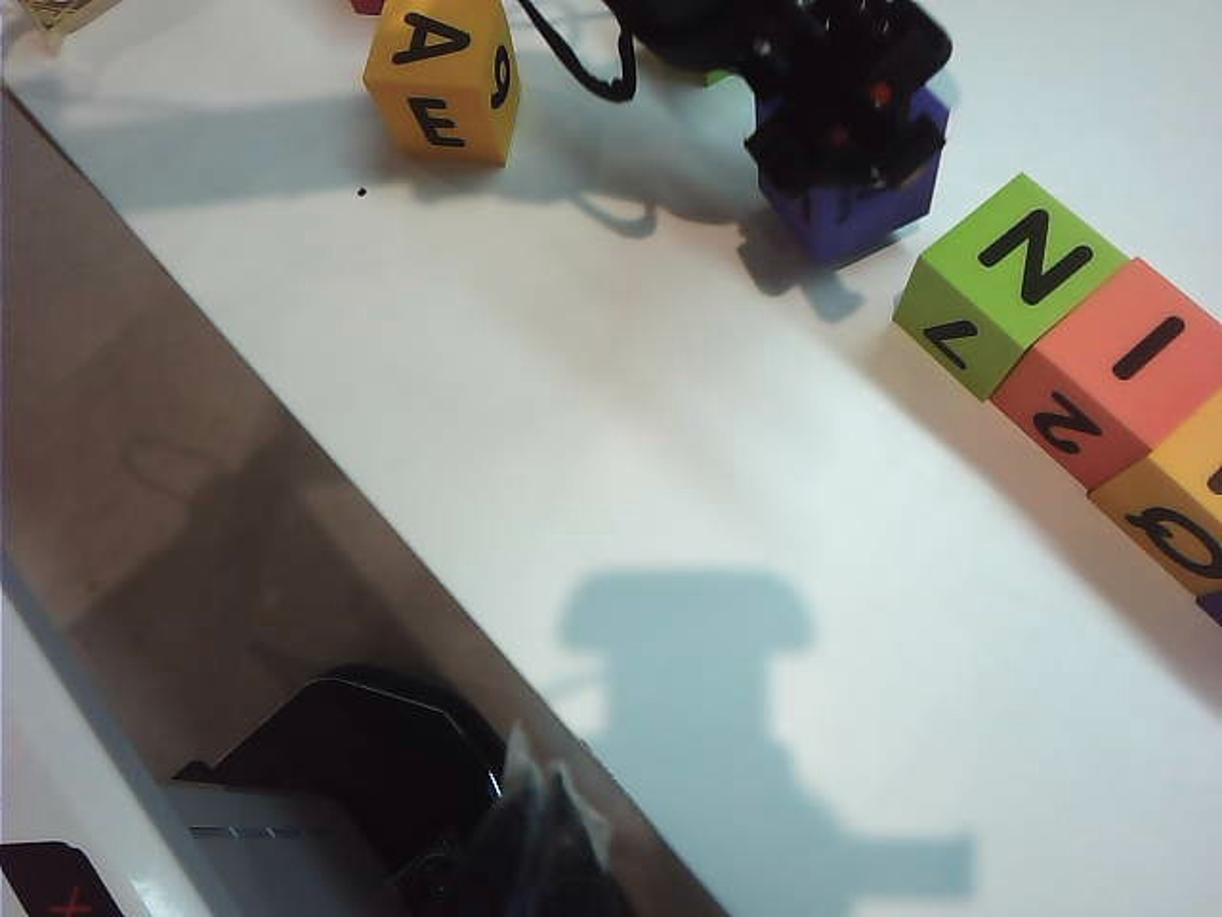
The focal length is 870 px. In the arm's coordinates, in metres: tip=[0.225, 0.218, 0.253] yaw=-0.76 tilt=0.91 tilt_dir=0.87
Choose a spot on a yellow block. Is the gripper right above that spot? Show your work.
Yellow block: at (443, 65)
Going straight down, the gripper lands at: (656, 785)
Error right in the image ≈ -0.087 m
Error up in the image ≈ 0.277 m
Image right, in the arm's axes = (cos(yaw), sin(yaw)) = (cos(-0.76), sin(-0.76)) = (0.725, -0.689)
Image up, in the arm's axes = (-sin(yaw), cos(yaw)) = (0.689, 0.725)
Move = error right * image right + error up * image up = -0.087 * (0.725, -0.689) + 0.277 * (0.689, 0.725) = (0.128, 0.261) m
Goal = tip + move = (0.225, 0.218) + (0.128, 0.261) = (0.353, 0.479) m
Length of the move = sqrt(0.128^2 + 0.261^2) = 0.291 m
Lined up (within 0.02 m)? 0.291 >= 0.02, so no
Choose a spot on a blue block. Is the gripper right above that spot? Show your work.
Blue block: at (837, 224)
Going straight down, the gripper lands at: (656, 785)
Error right in the image ≈ 0.071 m
Error up in the image ≈ 0.205 m
Image right, in the arm's axes = (cos(yaw), sin(yaw)) = (cos(-0.76), sin(-0.76)) = (0.725, -0.689)
Image up, in the arm's axes = (-sin(yaw), cos(yaw)) = (0.689, 0.725)
Move = error right * image right + error up * image up = 0.071 * (0.725, -0.689) + 0.205 * (0.689, 0.725) = (0.193, 0.100) m
Goal = tip + move = (0.225, 0.218) + (0.193, 0.100) = (0.418, 0.318) m
Length of the move = sqrt(0.193^2 + 0.100^2) = 0.217 m
Lined up (within 0.02 m)? 0.217 >= 0.02, so no
